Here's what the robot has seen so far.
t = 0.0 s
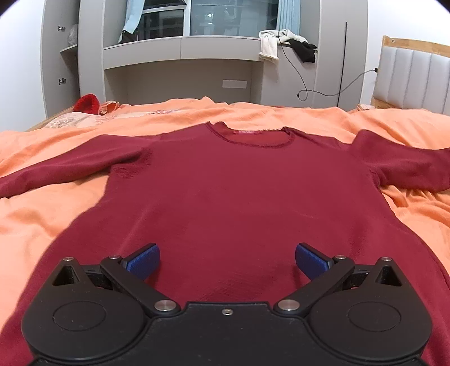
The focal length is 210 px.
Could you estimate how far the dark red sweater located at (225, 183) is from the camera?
The range from the camera to the dark red sweater located at (225, 183) is 0.272 m.

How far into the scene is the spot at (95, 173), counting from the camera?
The estimated depth of the spot at (95, 173) from the camera is 0.304 m.

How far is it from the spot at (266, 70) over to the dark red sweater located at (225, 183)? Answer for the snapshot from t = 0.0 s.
Measured in 3D, the distance from the spot at (266, 70) to the dark red sweater located at (225, 183) is 1.721 m.

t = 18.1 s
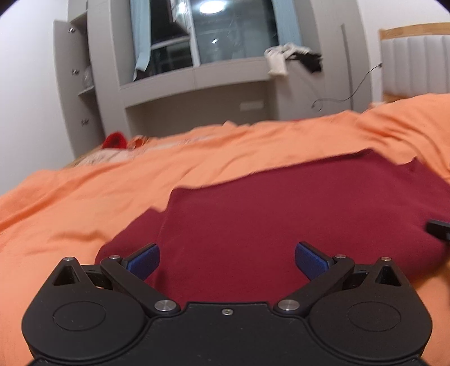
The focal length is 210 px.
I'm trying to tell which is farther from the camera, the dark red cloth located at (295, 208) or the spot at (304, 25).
Of the two, the dark red cloth located at (295, 208) and the spot at (304, 25), the farther is the spot at (304, 25).

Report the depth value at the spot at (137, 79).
In this image, the depth of the spot at (137, 79) is roughly 1.753 m.

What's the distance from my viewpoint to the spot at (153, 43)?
Relative to the camera, the spot at (153, 43) sits at a depth of 1.947 m.

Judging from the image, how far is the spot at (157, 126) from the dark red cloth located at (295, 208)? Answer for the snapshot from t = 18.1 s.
A straight line from the spot at (157, 126) to the dark red cloth located at (295, 208) would be 2.390 m long.

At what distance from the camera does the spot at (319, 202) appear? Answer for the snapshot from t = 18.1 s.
The spot at (319, 202) appears at a camera distance of 0.241 m.

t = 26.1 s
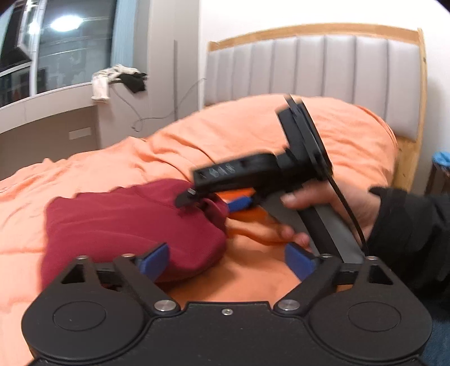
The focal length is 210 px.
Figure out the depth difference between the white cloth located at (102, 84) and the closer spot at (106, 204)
The depth of the white cloth located at (102, 84) exceeds that of the spot at (106, 204) by 1.055 m.

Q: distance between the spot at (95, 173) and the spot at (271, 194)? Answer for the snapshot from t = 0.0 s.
The real-world distance between the spot at (95, 173) and the spot at (271, 194) is approximately 0.287 m.

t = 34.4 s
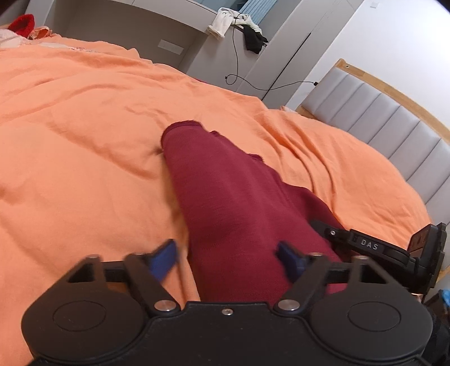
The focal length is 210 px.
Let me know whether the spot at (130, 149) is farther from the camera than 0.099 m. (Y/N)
Y

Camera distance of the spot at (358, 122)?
Relative to the camera, the spot at (358, 122) sits at a depth of 1.066 m.

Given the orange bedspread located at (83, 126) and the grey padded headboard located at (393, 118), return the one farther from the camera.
From the camera's viewpoint, the farther of the orange bedspread located at (83, 126) and the grey padded headboard located at (393, 118) is the grey padded headboard.

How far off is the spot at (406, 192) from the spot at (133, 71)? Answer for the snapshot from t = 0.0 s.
Measured point to point, the spot at (133, 71) and the spot at (406, 192) are 2.491 m apart.

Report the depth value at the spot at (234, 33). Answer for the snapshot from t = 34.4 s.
The distance between the lens and the spot at (234, 33) is 1.350 m.

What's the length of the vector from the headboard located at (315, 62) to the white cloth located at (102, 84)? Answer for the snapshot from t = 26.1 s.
The Euclidean distance from the headboard located at (315, 62) to the white cloth located at (102, 84) measures 1.578 m.

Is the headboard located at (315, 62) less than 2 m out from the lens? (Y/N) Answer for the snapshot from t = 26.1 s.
Y

